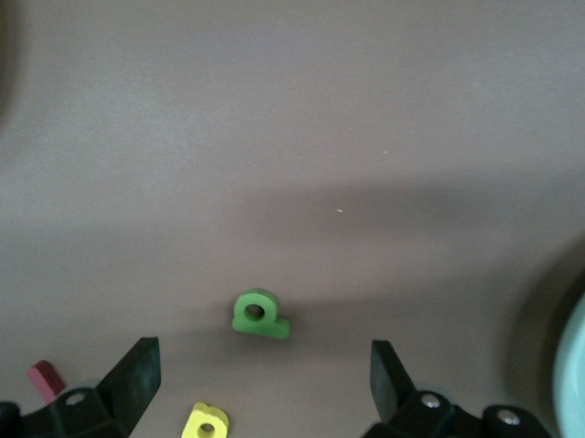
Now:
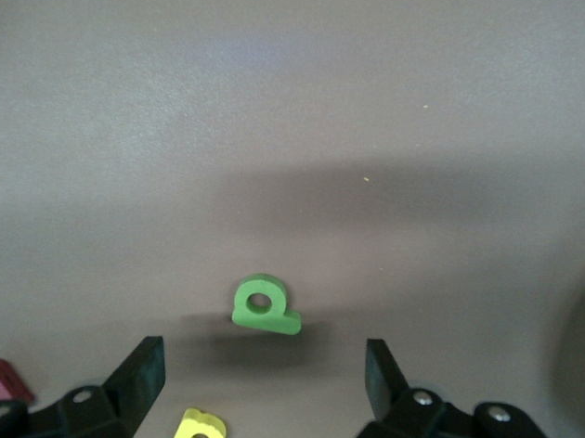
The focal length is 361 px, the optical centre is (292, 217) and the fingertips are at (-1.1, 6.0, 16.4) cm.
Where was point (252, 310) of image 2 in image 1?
[248, 318]
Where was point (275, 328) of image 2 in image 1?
[267, 333]
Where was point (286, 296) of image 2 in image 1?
[277, 306]
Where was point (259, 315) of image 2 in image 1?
[254, 322]
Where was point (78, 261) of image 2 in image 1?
[107, 279]
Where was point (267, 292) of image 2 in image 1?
[261, 304]
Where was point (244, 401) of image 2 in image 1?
[244, 395]
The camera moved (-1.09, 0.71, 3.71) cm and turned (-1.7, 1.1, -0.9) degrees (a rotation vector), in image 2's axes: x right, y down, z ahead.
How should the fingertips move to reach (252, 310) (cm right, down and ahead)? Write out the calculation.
Match in image 1: (248, 318)
Lens distortion: small
With the camera's turn undone = (248, 318) rotated by (1.7, -1.1, 0.9) degrees = (240, 306)
Shift in x = 240 - 252 = -12 px
Pixels from centre = 240 - 292 = -52 px
Depth = (focal length * move right - pixels from centre * move ahead) / shift = (361 * (-1.09) - (-52) * 3.71) / (-12) = (-393.49 - (-192.92)) / (-12) = -200.57 / (-12) = 16.7 cm
Right of the camera = (x - centre x) * depth / focal length = (252 - 292) * 16.7 / 361 = -1.9 cm
Down from the camera = (y - centre y) * depth / focal length = (310 - 217) * 16.7 / 361 = 4.3 cm
Offset = (right, down, depth) - fingertips = (-1.9, 4.3, 16.7) - (-1.1, 6.0, 16.4) = (-0.8, -1.7, 0.3) cm
Between the fingers? maybe
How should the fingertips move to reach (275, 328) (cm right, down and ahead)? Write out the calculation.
Match in image 1: (267, 333)
Lens distortion: small
With the camera's turn undone = (267, 333) rotated by (1.7, -1.1, 0.9) degrees = (259, 321)
Shift in x = 259 - 275 = -16 px
Pixels from centre = 259 - 292 = -33 px
Depth = (focal length * move right - pixels from centre * move ahead) / shift = (361 * (-1.09) - (-33) * 3.71) / (-16) = (-393.49 - (-122.43)) / (-16) = -271.06 / (-16) = 16.9 cm
Right of the camera = (x - centre x) * depth / focal length = (275 - 292) * 16.9 / 361 = -0.8 cm
Down from the camera = (y - centre y) * depth / focal length = (328 - 217) * 16.9 / 361 = 5.2 cm
Offset = (right, down, depth) - fingertips = (-0.8, 5.2, 16.9) - (-1.1, 6.0, 16.4) = (0.3, -0.8, 0.5) cm
Between the fingers? maybe
